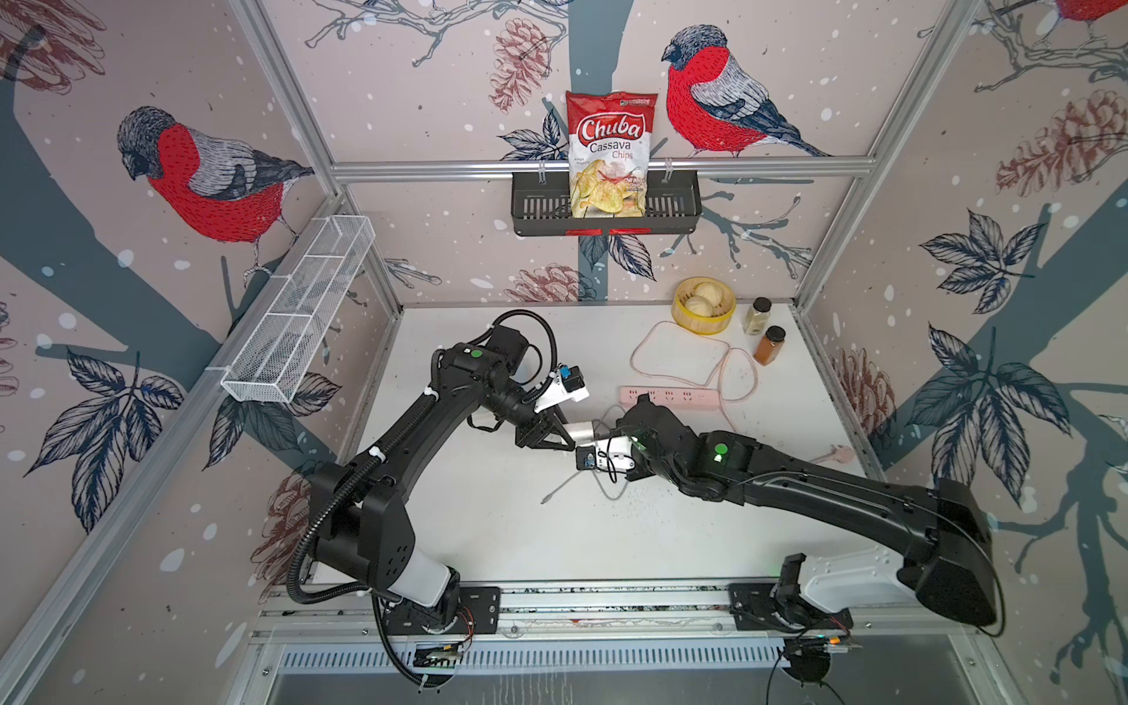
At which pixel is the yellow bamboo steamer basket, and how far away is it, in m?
(704, 306), 1.128 m
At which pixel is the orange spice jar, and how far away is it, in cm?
(766, 351), 105.5 cm
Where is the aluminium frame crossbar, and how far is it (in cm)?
(747, 169), 93.8 cm
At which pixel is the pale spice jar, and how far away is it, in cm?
(755, 322), 111.8 cm
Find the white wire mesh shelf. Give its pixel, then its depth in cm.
(274, 354), 72.6 cm
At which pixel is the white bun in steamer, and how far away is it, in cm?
(707, 296), 117.3 cm
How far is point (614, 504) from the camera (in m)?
0.87
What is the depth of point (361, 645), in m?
0.72
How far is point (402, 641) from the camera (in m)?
0.72
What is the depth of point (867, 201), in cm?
99.5
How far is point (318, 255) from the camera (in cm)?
87.1
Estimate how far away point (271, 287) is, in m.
0.76
